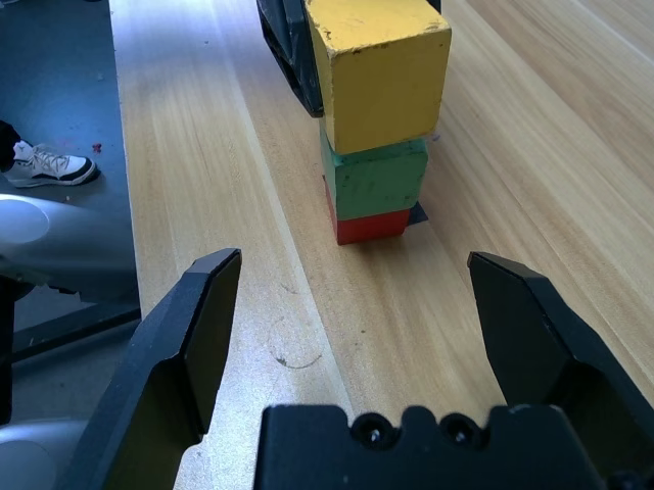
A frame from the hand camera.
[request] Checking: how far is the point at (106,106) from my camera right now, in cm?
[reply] 143.8
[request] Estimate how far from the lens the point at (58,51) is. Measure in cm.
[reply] 164.1
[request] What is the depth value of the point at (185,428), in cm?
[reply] 8.9
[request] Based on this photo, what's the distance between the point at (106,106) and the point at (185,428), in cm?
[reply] 162.7
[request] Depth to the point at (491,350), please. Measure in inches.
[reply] 4.2
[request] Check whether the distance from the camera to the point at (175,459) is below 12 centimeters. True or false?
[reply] True.
